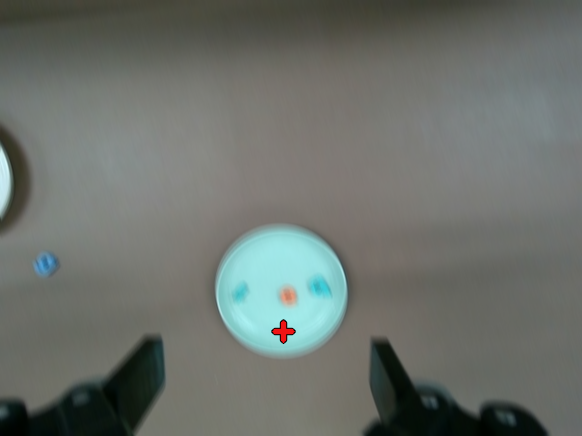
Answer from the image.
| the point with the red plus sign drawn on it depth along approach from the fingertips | 0.378 meters |
